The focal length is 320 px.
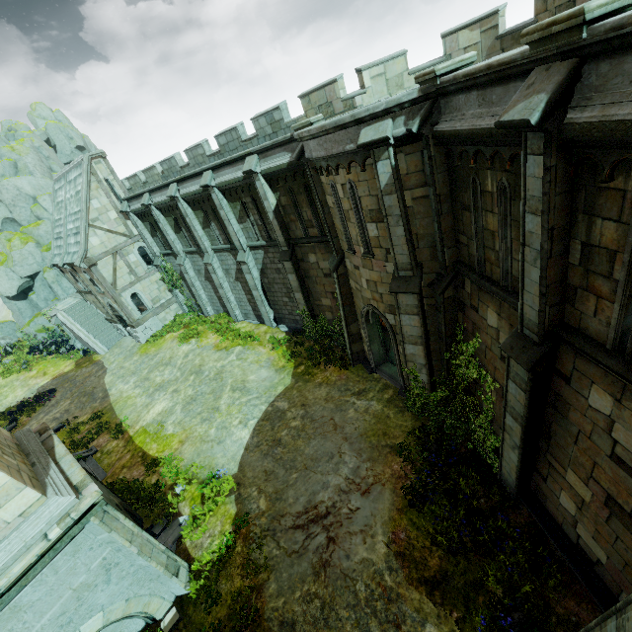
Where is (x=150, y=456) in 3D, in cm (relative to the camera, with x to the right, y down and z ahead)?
(-762, 648, 1456)

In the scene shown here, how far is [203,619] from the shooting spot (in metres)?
8.73

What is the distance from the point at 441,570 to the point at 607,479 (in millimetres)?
4722

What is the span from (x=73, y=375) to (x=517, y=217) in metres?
31.2

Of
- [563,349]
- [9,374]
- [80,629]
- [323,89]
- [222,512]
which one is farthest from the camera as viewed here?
[9,374]

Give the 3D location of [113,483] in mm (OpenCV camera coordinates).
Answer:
(-8564, 7064, 13336)

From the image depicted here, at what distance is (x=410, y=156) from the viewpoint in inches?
322

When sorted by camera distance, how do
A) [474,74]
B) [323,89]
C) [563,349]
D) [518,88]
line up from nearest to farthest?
1. [518,88]
2. [474,74]
3. [563,349]
4. [323,89]

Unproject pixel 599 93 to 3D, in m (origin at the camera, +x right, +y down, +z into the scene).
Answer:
(3.50, -2.75, 3.90)

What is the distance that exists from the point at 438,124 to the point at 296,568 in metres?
12.5

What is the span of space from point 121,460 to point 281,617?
426 inches

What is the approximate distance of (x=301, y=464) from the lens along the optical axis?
479 inches

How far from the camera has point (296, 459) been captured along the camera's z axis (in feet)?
40.7

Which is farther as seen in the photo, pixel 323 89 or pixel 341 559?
pixel 323 89

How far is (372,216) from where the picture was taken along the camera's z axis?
988 cm

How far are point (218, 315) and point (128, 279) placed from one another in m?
7.66

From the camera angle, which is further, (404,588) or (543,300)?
(404,588)

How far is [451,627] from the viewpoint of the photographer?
7359 mm

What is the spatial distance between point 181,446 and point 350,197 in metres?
12.9

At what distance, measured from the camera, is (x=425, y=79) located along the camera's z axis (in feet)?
22.6

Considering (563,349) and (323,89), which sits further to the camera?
(323,89)

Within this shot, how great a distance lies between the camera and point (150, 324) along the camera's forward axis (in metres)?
26.0

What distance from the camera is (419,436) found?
11.3m
